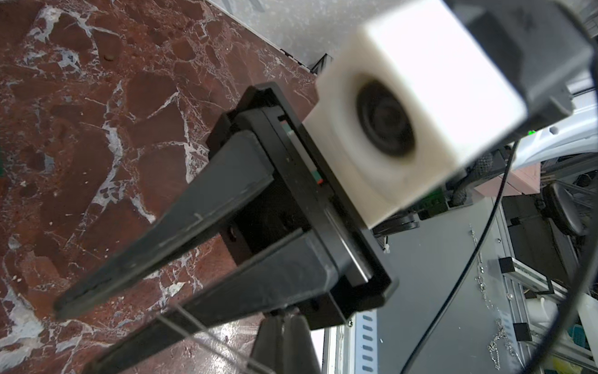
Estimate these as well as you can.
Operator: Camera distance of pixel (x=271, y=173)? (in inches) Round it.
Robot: Roughly 5 inches.
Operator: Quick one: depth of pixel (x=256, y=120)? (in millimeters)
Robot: 123 millimeters, roughly.
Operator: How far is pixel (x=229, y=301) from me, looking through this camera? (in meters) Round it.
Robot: 0.10 meters or so.
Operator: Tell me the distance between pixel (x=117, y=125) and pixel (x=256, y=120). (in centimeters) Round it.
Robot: Around 27 centimeters, point to point.
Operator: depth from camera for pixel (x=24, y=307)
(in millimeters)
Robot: The camera is 239 millimeters from pixel (x=24, y=307).
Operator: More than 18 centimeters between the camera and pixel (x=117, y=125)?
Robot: yes
